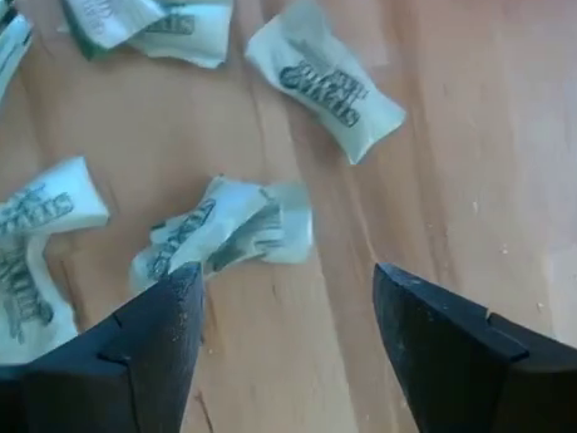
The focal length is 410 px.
> Tool frame: the pale green-and-white wrapper near <305, 62>'s up/down offset from the tool axis?
54 millimetres up.
> If the hand keeps moving straight where it points, how far until the fingertips are level with the pale green-and-white wrapper near <305, 62>?
68 millimetres.
> how far is the pale green-and-white wrapper near <305, 62> off the gripper centerline, left or right?
8 millimetres right.
